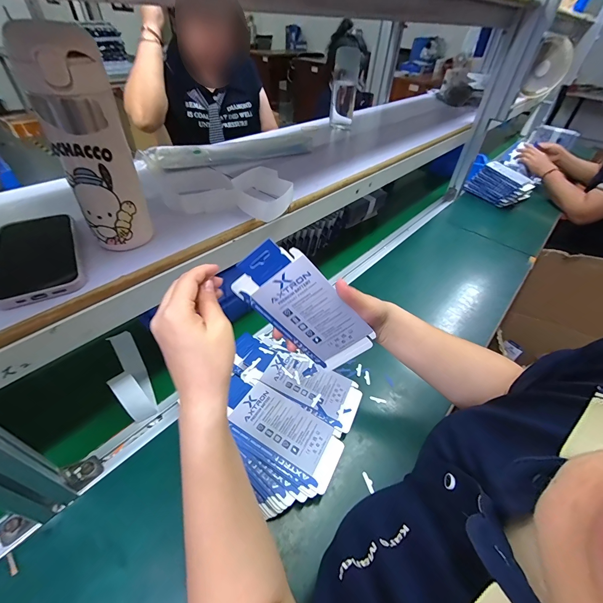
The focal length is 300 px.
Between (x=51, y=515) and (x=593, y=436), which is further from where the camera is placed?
(x=51, y=515)

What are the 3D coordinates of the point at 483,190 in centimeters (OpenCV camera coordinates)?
(62.5, -38.2, 103.6)

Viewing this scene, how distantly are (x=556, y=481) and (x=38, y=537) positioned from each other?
49.7 centimetres

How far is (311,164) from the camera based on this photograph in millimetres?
776

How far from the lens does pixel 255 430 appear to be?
1.337 feet

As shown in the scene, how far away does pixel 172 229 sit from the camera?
41.4cm

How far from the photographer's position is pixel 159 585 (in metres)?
0.324

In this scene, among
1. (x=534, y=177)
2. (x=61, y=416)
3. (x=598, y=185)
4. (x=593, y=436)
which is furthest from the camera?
(x=534, y=177)

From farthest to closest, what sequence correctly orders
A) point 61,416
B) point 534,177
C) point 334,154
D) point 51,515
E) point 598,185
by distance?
point 534,177 > point 598,185 > point 334,154 > point 61,416 > point 51,515

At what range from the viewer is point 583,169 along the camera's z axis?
3.788ft

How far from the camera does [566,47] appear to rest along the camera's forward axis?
1.149m

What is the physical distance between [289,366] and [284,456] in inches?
5.76

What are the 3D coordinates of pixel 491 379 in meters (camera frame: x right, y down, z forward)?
(0.234, 0.096, 0.373)

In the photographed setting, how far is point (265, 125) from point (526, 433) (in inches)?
45.98

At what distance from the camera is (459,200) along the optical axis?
1.059 m

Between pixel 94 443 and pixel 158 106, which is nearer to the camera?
pixel 94 443

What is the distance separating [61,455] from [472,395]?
1.781 feet

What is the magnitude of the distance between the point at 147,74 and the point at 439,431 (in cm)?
102.0

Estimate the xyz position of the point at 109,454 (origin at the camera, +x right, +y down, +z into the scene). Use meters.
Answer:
(-0.262, 0.208, 0.411)

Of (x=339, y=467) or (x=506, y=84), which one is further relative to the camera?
(x=506, y=84)

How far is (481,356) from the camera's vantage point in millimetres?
389

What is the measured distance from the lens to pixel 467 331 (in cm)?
61.4

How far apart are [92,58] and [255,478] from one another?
17.84 inches
